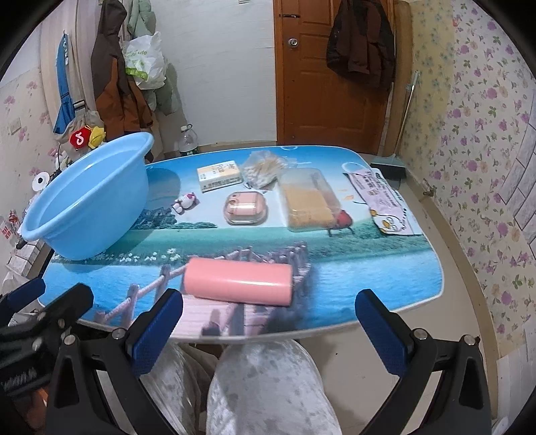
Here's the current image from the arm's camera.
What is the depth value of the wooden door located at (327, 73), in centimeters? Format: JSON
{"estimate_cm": 111.8}
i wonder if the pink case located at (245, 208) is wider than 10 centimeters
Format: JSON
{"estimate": false}
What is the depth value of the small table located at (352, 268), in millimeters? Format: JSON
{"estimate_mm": 190}
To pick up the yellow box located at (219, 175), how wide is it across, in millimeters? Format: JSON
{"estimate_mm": 61}
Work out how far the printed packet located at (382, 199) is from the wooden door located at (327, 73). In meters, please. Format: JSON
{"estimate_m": 1.415}
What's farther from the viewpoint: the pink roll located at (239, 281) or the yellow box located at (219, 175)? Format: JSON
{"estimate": "yellow box"}
